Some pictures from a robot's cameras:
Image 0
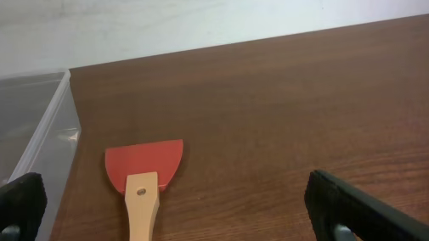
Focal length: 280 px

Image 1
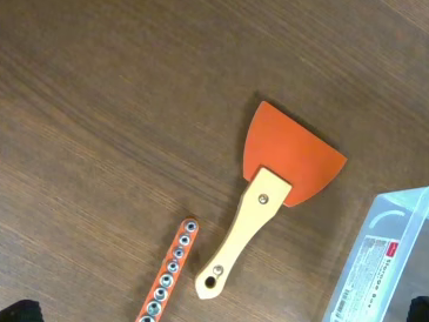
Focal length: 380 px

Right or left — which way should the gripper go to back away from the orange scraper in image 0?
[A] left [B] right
B
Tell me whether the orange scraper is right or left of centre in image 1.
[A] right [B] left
A
